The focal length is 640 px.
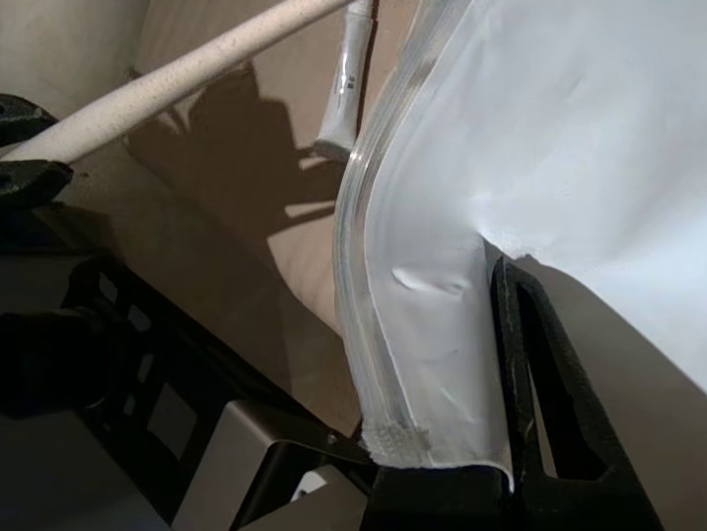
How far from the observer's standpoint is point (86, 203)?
72.68 inches

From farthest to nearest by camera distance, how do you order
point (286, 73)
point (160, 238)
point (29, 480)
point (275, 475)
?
point (160, 238) → point (29, 480) → point (275, 475) → point (286, 73)

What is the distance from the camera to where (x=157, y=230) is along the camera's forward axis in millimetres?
1665

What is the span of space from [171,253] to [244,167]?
1.346 m

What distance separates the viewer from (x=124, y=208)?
1.744m

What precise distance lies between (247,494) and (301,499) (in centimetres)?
8.3

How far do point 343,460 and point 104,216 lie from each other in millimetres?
1494

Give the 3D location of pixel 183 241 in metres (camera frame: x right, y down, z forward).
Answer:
(-0.399, -0.057, 1.601)

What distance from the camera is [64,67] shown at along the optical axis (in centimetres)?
176.0

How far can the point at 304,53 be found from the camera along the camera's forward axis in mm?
317

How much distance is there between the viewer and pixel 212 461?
1.691 ft

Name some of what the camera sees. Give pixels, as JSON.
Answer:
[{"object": "white bag", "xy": [615, 171]}, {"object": "toothbrush", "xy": [242, 34]}]

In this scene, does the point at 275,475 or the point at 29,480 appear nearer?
the point at 275,475

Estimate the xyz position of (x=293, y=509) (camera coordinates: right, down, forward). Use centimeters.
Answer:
(-3.8, 15.8, 41.3)

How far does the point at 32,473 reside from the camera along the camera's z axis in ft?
3.391

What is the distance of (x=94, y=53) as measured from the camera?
5.479ft

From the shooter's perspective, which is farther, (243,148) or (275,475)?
(275,475)

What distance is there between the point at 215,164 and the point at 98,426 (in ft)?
1.209
